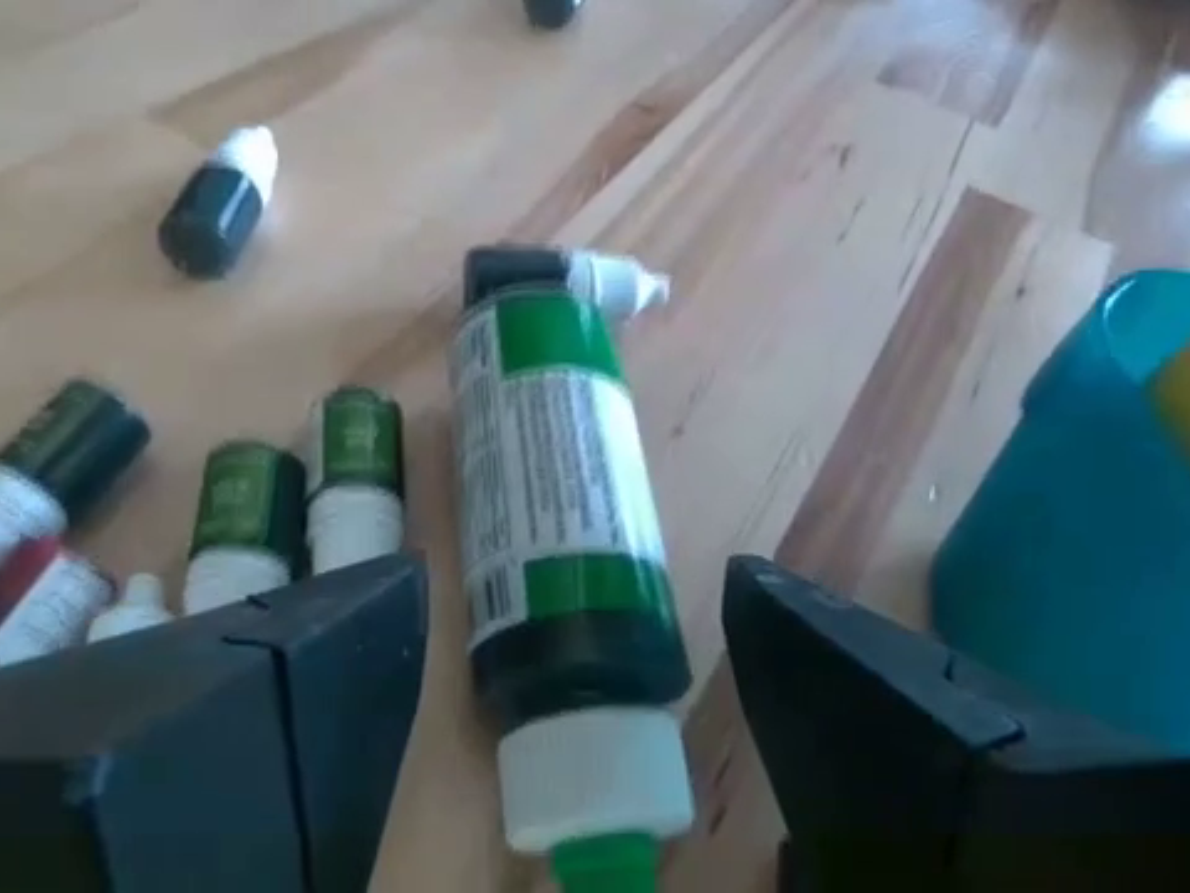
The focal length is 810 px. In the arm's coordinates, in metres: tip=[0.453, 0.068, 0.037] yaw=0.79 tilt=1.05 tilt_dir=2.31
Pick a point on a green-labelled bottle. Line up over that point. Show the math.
Green-labelled bottle: at (559, 534)
Where the gripper would land: (579, 615)
Error right in the image ≈ -0.003 m
Error up in the image ≈ 0.013 m
Image right, in the arm's axes = (cos(yaw), sin(yaw)) = (cos(0.79), sin(0.79)) = (0.704, 0.710)
Image up, in the arm's axes = (-sin(yaw), cos(yaw)) = (-0.710, 0.704)
Move = error right × image right + error up × image up = -0.003 × (0.704, 0.710) + 0.013 × (-0.710, 0.704) = (-0.011, 0.007) m
Target = tip + move = (0.453, 0.068) + (-0.011, 0.007) = (0.442, 0.075) m
Distance to move = √((-0.011)² + 0.007²) = 0.013 m
Lined up before the move (within 0.02 m)? 0.013 < 0.02, so yes
